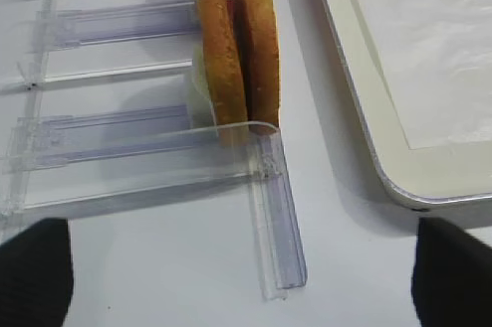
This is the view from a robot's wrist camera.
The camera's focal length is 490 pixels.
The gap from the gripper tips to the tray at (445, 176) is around 23.1 cm.
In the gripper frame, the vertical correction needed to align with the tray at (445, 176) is 6.6 cm down.
